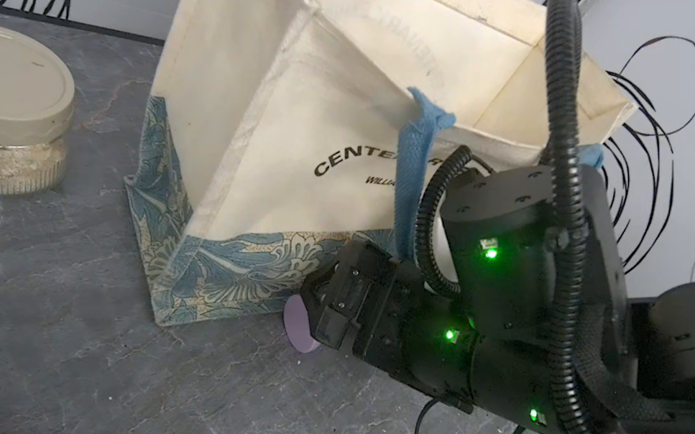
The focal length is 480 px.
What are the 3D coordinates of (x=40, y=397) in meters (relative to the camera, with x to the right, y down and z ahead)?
(-0.181, 0.101, 0.279)

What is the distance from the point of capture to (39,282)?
12.58 inches

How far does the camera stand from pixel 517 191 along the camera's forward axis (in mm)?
208

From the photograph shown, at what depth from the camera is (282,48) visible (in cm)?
21.0

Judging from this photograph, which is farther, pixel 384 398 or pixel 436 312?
pixel 384 398

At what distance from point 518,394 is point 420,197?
107 millimetres

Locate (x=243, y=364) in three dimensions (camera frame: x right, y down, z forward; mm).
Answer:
(-78, 105, 353)

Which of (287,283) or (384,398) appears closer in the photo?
(287,283)

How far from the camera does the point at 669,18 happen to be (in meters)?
0.657

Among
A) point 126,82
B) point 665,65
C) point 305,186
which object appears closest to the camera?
point 305,186

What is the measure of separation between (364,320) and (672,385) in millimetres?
167

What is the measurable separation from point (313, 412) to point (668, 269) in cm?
55.0

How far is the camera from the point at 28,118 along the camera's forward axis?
0.304 meters

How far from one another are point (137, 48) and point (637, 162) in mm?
645

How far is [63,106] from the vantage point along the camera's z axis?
12.64 inches

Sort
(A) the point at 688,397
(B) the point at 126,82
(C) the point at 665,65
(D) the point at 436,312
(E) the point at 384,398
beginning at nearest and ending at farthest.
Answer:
(A) the point at 688,397, (D) the point at 436,312, (E) the point at 384,398, (B) the point at 126,82, (C) the point at 665,65

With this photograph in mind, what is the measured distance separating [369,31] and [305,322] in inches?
8.74

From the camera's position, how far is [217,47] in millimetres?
285

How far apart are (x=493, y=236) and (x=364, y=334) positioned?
12.3 centimetres

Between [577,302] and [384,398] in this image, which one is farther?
[384,398]

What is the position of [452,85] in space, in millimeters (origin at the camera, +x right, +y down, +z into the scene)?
(96, -109, 455)

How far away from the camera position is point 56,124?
12.68 inches

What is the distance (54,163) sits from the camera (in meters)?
0.343
